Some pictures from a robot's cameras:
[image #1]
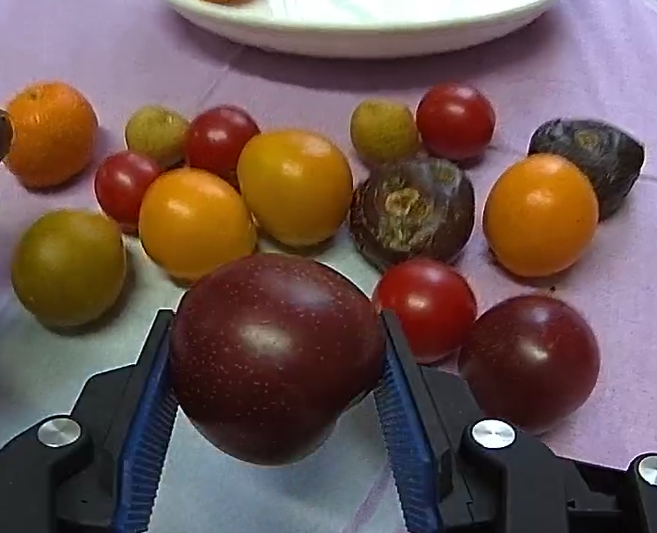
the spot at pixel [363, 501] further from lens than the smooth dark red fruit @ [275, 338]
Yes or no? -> yes
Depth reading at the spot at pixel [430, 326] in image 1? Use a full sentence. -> Relative to the camera, the spot at pixel [430, 326] in image 1 sits at a depth of 6.1 inches.
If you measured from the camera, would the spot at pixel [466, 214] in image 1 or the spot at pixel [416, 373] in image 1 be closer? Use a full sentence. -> Looking at the spot at pixel [466, 214] in image 1 and the spot at pixel [416, 373] in image 1, the camera sits closer to the spot at pixel [416, 373] in image 1.
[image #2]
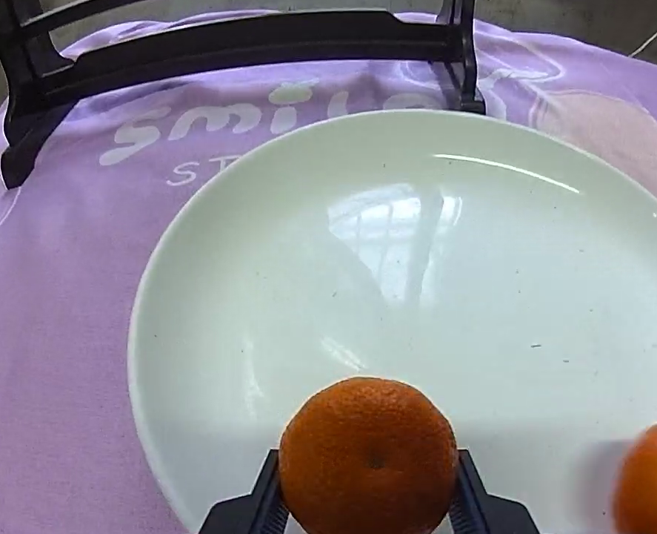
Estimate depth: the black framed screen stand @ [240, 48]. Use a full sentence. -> The camera is separated from the black framed screen stand @ [240, 48] by 12.2 inches.
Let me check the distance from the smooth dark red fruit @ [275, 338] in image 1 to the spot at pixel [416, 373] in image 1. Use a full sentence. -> Taking depth into account, the smooth dark red fruit @ [275, 338] in image 1 and the spot at pixel [416, 373] in image 1 are 1.0 inches apart.
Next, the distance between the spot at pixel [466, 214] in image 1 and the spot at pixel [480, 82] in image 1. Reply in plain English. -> Straight-line distance, the spot at pixel [466, 214] in image 1 to the spot at pixel [480, 82] in image 1: 4.0 inches.
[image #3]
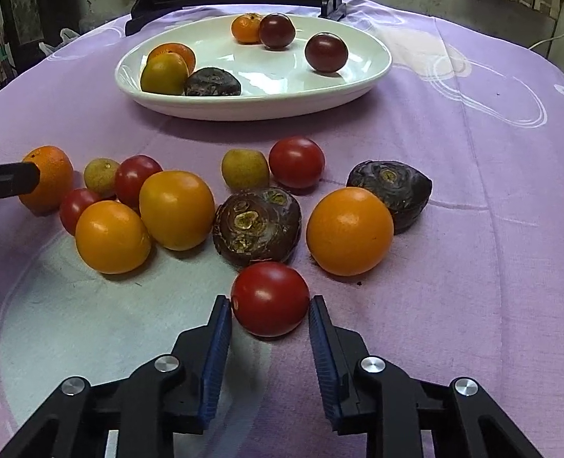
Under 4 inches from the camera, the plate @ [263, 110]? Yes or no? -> no
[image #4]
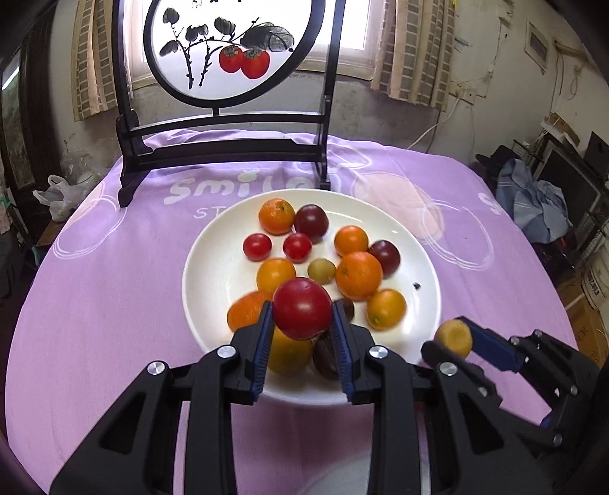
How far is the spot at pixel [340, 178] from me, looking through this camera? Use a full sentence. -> The spot at pixel [340, 178] has a depth from the camera of 15.1 inches.
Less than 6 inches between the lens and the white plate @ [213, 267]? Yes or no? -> no
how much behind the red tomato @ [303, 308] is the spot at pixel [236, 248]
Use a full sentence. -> The extra depth of the spot at pixel [236, 248] over the red tomato @ [303, 308] is 5.9 inches.
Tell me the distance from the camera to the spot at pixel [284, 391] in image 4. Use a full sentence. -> The camera sees the spot at pixel [284, 391] in image 4 at a depth of 5.6 inches.
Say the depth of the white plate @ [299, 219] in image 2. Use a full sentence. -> The depth at the white plate @ [299, 219] in image 2 is 8.6 inches.
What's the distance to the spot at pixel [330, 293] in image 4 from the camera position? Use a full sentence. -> From where the picture was taken, the spot at pixel [330, 293] in image 4 is about 8.8 inches away.
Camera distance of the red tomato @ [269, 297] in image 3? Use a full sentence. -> Judging by eye, the red tomato @ [269, 297] in image 3 is 4.4 inches from the camera.
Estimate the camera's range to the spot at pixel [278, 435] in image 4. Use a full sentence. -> Along the camera's viewing axis, the spot at pixel [278, 435] in image 4 is 5.5 inches out.
